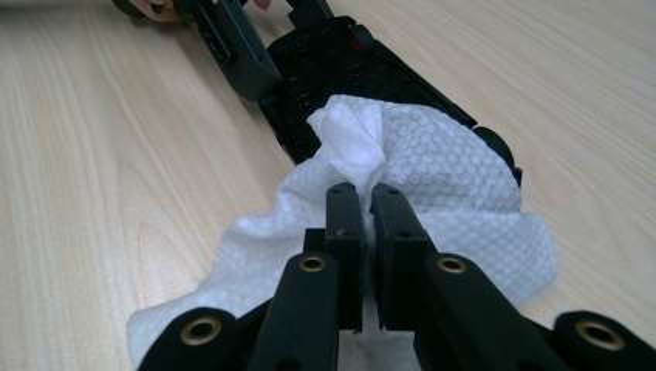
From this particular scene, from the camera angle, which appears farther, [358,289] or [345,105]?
[345,105]

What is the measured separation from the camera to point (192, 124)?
7.16 inches

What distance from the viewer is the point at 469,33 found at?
24.3 cm

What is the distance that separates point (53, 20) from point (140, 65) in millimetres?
88

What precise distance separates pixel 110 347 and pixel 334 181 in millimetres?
101

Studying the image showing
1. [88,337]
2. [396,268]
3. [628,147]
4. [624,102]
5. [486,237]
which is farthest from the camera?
[624,102]

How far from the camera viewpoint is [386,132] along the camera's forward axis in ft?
0.346

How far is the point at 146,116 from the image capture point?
0.604 ft

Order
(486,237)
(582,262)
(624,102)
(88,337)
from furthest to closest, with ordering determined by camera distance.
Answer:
(624,102)
(582,262)
(88,337)
(486,237)

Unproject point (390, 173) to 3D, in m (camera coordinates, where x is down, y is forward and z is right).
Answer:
(-0.003, 0.101, 0.019)

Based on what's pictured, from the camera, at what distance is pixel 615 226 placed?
0.504 feet

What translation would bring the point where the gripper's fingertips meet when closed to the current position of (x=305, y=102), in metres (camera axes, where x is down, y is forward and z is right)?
(-0.046, 0.047, -0.019)

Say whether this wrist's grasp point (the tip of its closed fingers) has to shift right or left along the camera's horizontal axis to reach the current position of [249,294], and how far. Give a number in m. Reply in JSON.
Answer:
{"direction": "left", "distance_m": 0.030}

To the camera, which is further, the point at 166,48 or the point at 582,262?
the point at 166,48

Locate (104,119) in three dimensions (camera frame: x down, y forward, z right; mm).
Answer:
(-36, 182, -122)

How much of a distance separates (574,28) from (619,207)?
0.542 ft

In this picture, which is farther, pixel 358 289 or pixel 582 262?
pixel 582 262

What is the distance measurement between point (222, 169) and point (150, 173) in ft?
0.111

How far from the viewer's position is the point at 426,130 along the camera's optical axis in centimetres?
10.0

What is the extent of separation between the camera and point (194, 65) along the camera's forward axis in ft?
0.693

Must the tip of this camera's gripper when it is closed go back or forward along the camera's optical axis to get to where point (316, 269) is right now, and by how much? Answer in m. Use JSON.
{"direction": "back", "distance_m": 0.047}

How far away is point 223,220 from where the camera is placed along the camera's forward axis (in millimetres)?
149

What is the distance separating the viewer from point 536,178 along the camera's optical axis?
0.168 metres

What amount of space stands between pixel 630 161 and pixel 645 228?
42 mm

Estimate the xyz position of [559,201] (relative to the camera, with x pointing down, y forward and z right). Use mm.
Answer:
(8, 161, 111)

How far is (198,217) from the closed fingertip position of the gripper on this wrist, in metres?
0.076

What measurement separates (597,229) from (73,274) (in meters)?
0.227
